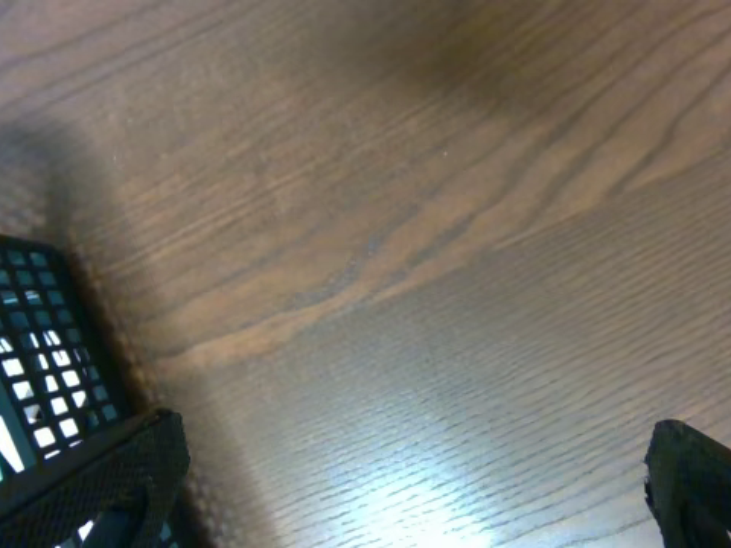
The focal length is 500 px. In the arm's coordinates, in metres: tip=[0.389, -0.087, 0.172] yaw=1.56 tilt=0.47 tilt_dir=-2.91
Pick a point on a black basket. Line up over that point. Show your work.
Black basket: pixel (6, 303)
Where the gripper would land: (455, 344)
Error right in the picture ≈ -0.219 m
Error up in the picture ≈ 0.023 m
Picture right, in the arm's axes = (cos(yaw), sin(yaw)) = (cos(1.56), sin(1.56)) = (0.011, 1.000)
Picture up, in the arm's axes = (-sin(yaw), cos(yaw)) = (-1.000, 0.011)
Move = error right × picture right + error up × picture up = -0.219 × (0.011, 1.000) + 0.023 × (-1.000, 0.011) = (-0.025, -0.219) m
Target = tip + move = (0.389, -0.087) + (-0.025, -0.219) = (0.364, -0.306) m
Distance to move = √((-0.025)² + (-0.219)²) = 0.220 m
Lined up to begin with (within 0.02 m)? 0.220 ≥ 0.02, so no
